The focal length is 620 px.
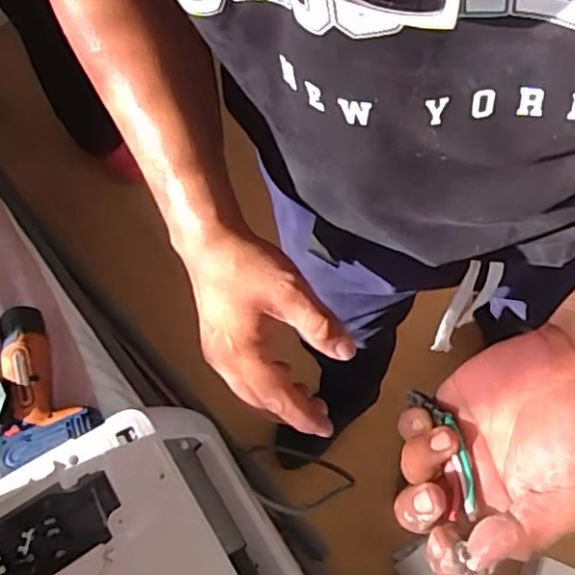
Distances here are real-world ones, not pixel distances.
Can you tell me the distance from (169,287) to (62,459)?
1057 mm

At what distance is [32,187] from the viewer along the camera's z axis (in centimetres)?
128.2

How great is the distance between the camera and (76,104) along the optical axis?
1408mm

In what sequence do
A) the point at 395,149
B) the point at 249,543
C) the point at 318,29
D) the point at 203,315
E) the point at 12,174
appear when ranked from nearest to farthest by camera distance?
1. the point at 318,29
2. the point at 395,149
3. the point at 203,315
4. the point at 249,543
5. the point at 12,174

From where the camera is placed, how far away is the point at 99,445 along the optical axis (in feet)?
1.79

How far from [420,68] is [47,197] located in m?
1.20

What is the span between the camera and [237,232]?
431 mm

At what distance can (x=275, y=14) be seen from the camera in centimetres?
28.9

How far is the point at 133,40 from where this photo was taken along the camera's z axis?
0.42 m

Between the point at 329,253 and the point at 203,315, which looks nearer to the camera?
the point at 203,315

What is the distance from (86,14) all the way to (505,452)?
389 mm

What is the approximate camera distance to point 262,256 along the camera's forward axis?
0.42m

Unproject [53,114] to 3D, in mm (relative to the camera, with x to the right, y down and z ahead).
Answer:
(-523, -388, 1400)

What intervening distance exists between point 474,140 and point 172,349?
1316 millimetres

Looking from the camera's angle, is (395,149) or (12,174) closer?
(395,149)

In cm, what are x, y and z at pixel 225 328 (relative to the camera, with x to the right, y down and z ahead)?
(-4.1, 2.7, 41.5)

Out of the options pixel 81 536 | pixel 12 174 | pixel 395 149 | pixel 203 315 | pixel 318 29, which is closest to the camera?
pixel 318 29

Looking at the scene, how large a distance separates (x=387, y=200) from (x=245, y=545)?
39.6 cm

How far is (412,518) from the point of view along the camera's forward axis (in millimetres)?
337

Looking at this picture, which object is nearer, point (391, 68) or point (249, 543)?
point (391, 68)

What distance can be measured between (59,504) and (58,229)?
87.5cm

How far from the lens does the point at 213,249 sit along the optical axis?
0.43 meters

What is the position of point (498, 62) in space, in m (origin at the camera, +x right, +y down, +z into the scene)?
(0.092, -0.098, 0.267)
